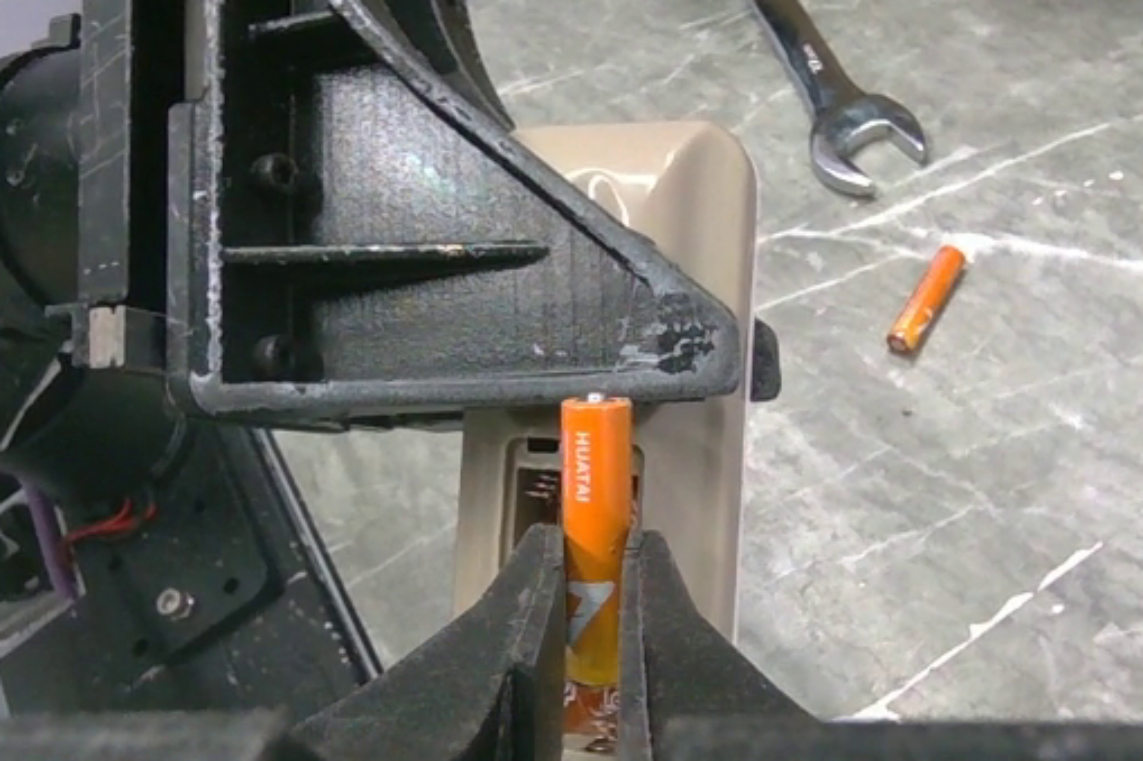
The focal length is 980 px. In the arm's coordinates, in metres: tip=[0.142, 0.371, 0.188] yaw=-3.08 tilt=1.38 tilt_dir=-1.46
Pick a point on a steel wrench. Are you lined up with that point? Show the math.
Steel wrench: pixel (858, 117)
Going straight down, the gripper lands at: (597, 548)
Error right in the picture ≈ 0.055 m
Error up in the picture ≈ 0.243 m
Picture right, in the arm's axes = (cos(yaw), sin(yaw)) = (cos(-3.08), sin(-3.08)) = (-0.998, -0.062)
Picture up, in the arm's axes = (-sin(yaw), cos(yaw)) = (0.062, -0.998)
Move = error right · picture right + error up · picture up = 0.055 · (-0.998, -0.062) + 0.243 · (0.062, -0.998) = (-0.040, -0.246) m
New position = tip + move = (0.142, 0.371) + (-0.040, -0.246) = (0.102, 0.125) m
Distance to move = √((-0.040)² + (-0.246)²) = 0.249 m
Lined up (within 0.02 m)? 0.249 ≥ 0.02, so no
